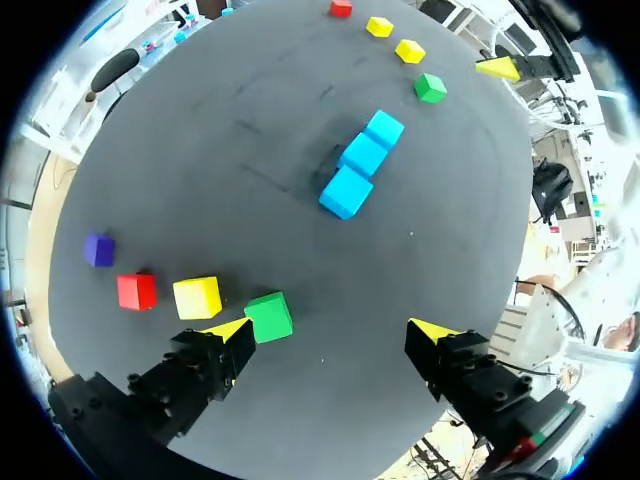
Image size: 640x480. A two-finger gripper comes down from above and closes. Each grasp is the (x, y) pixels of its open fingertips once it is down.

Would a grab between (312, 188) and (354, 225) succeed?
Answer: Yes

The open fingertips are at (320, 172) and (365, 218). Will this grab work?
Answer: Yes

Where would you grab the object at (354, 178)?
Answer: [[317, 178], [365, 213]]

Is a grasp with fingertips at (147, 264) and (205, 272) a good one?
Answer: No

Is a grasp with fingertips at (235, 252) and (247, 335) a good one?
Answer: No

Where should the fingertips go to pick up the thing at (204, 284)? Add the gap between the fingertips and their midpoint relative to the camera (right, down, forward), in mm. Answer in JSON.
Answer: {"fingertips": [[171, 291], [239, 299]], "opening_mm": 69, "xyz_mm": [-109, 44, 153]}

